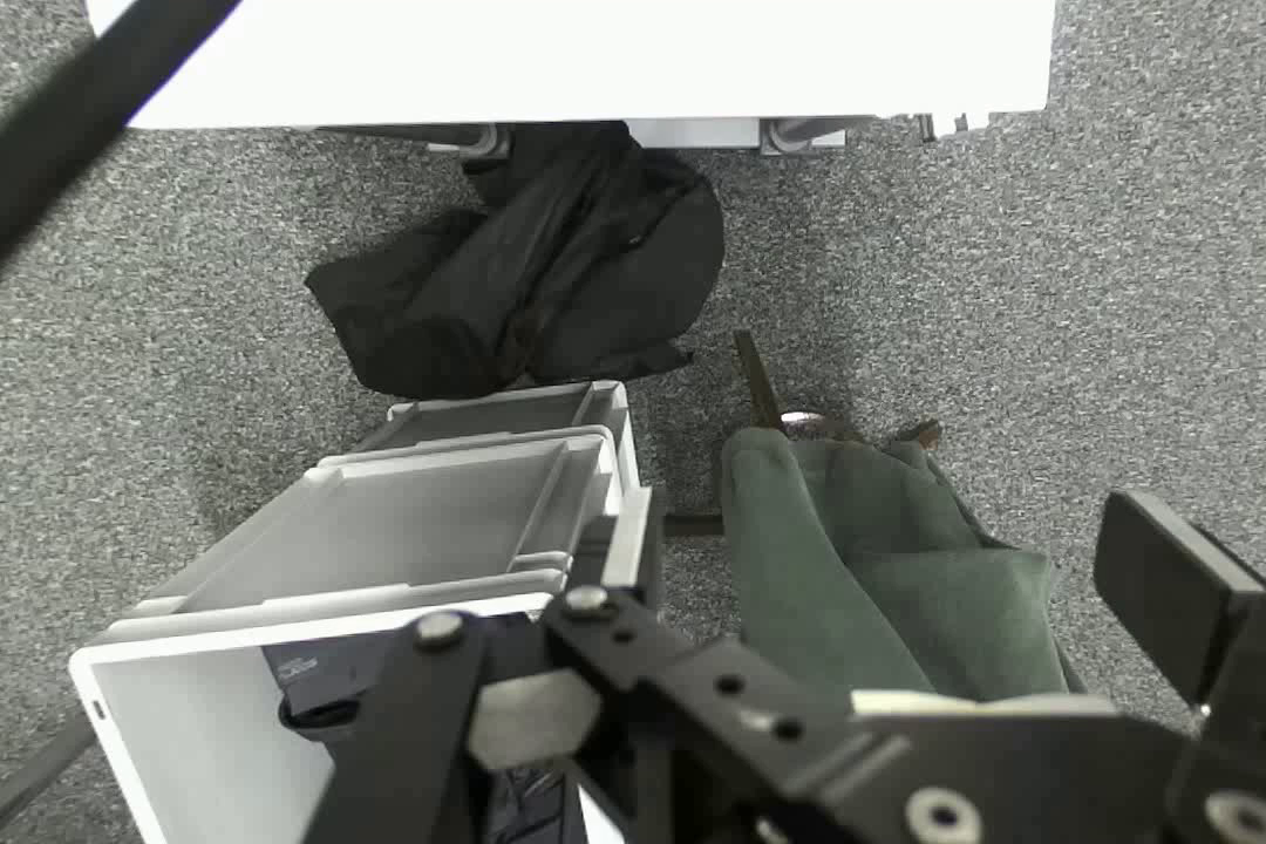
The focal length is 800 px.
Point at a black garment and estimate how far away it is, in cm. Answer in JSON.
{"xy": [532, 276], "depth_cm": 109.0}
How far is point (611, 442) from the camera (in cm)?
104.8
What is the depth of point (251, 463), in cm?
135.5
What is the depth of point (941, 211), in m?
1.288
